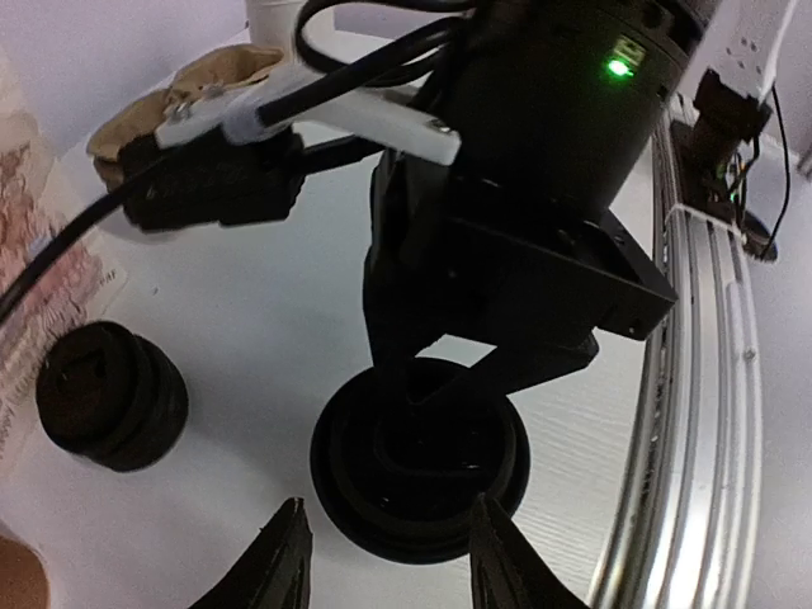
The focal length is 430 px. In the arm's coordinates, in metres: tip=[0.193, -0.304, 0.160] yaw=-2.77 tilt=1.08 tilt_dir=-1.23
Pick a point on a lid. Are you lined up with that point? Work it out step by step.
Lid: pixel (418, 476)
Where the gripper would land if it went straight down: (384, 539)
Gap right in the picture ≈ 0.011 m
Gap up in the picture ≈ 0.023 m
Picture right, in the arm's axes = (cos(yaw), sin(yaw)) = (cos(-2.77), sin(-2.77)) = (-0.932, -0.363)
Picture up, in the arm's axes = (-sin(yaw), cos(yaw)) = (0.363, -0.932)
Move = gap right × picture right + gap up × picture up = 0.011 × (-0.932, -0.363) + 0.023 × (0.363, -0.932) = (-0.002, -0.025) m
Target = tip + move = (0.193, -0.304) + (-0.002, -0.025) = (0.191, -0.329) m
Length of the move = √((-0.002)² + (-0.025)²) = 0.025 m
Lined up (within 0.02 m)? 0.025 ≥ 0.02, so no
